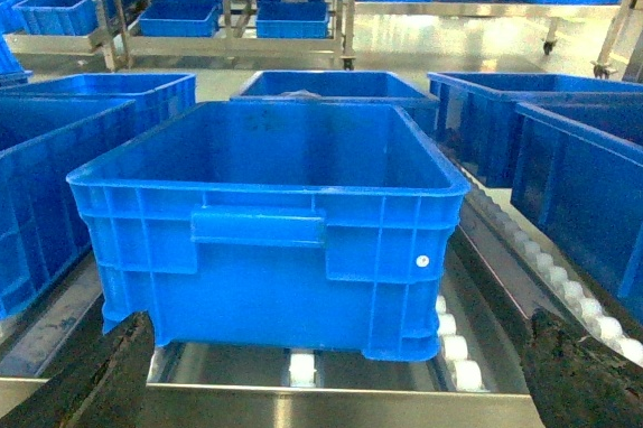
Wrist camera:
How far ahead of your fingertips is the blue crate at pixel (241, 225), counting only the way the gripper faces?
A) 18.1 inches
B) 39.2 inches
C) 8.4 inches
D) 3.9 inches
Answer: C)
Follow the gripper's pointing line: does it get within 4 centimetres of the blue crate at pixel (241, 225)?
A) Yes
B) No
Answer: B)
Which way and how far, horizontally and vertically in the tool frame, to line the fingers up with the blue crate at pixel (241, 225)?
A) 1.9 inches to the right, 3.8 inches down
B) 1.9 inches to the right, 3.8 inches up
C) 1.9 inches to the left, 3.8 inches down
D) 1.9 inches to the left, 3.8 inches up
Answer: C)
